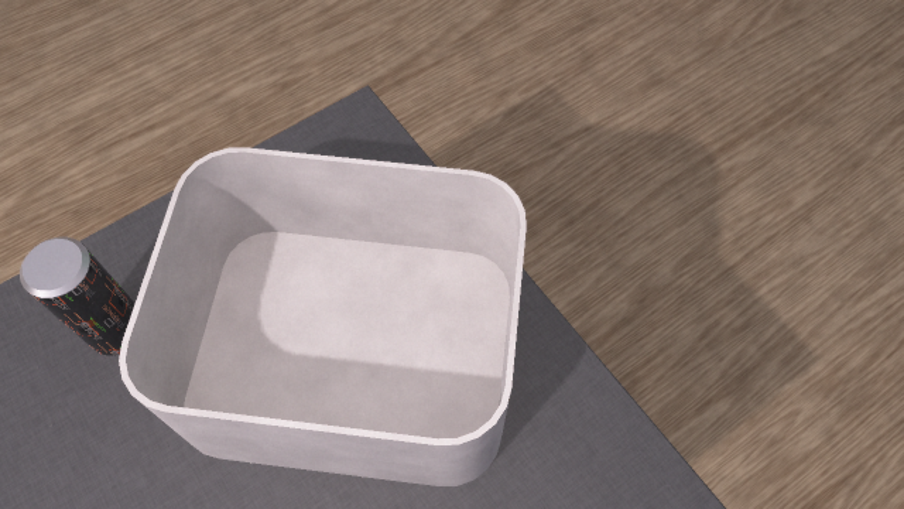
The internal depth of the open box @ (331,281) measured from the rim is 13 cm.
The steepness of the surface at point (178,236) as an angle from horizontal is 90 deg.
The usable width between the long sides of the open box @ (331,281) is 22 cm.
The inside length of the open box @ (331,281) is 27 cm.
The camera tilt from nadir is 28 deg.
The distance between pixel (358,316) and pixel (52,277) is 25 cm.
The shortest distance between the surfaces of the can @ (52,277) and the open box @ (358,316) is 5 cm.
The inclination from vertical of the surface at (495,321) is 90 deg.
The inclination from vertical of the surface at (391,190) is 0 deg.
